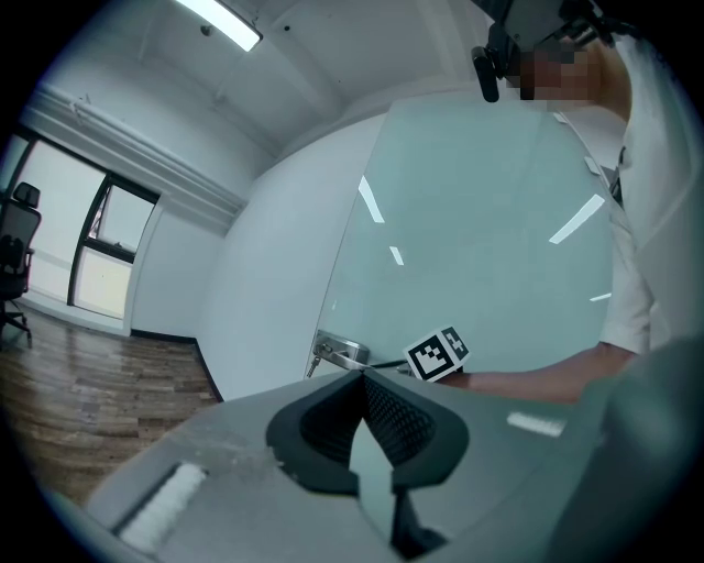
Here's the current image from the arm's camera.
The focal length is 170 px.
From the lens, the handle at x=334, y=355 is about 42.3 cm away.
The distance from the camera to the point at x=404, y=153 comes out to 53.8 cm.
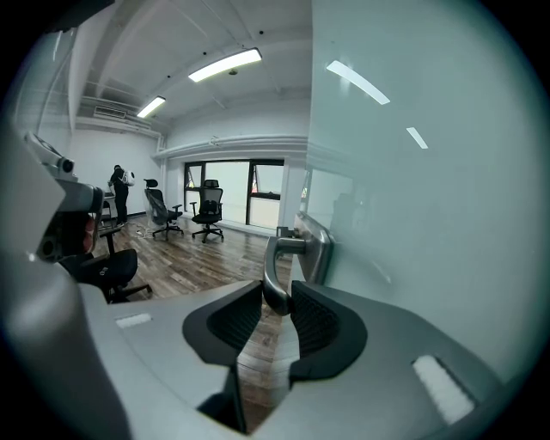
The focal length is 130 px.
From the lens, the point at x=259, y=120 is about 232.5 cm away.
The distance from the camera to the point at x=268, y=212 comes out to 301.2 cm.
